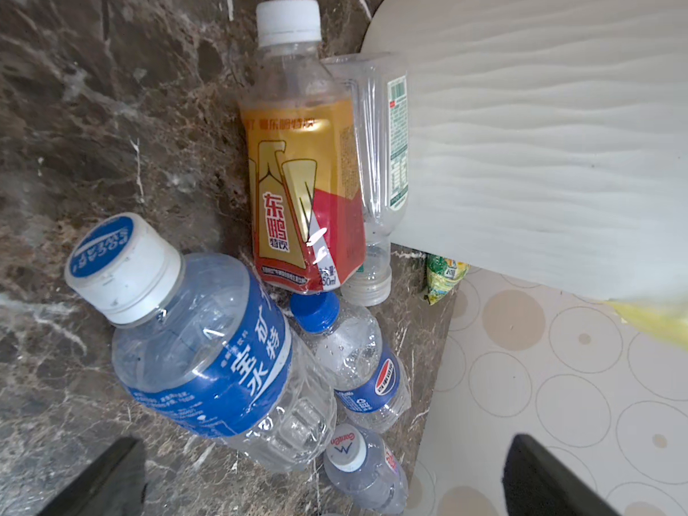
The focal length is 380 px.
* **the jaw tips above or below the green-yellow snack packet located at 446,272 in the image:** Below.
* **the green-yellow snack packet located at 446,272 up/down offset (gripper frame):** Down 17.7 cm.
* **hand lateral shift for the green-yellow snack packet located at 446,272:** Right 17.0 cm.
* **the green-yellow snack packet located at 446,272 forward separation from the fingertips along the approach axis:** 36.9 cm.
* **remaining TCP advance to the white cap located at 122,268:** 4.3 cm.
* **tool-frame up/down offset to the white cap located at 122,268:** Up 2.6 cm.
